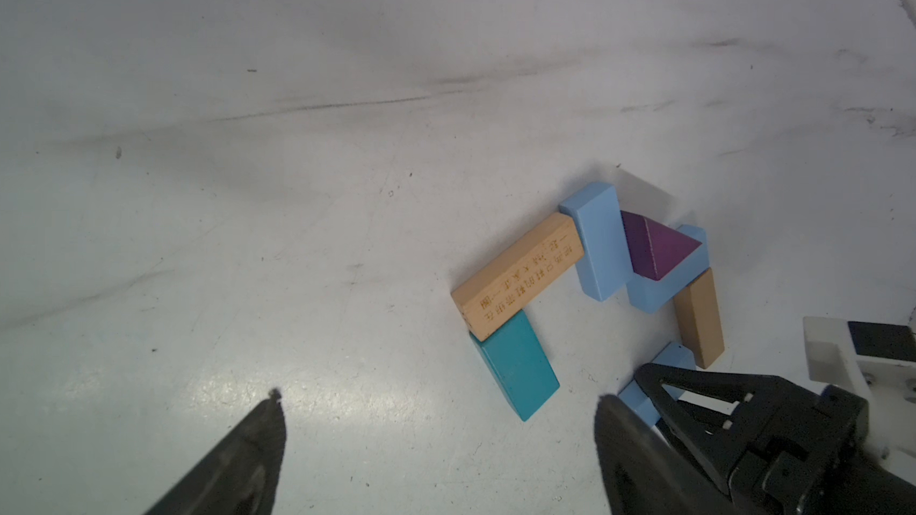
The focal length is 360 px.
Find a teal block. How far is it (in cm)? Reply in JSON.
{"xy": [514, 366], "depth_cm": 19.7}
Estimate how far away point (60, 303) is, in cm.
12.7
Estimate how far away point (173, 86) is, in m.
0.13
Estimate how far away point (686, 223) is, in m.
0.25
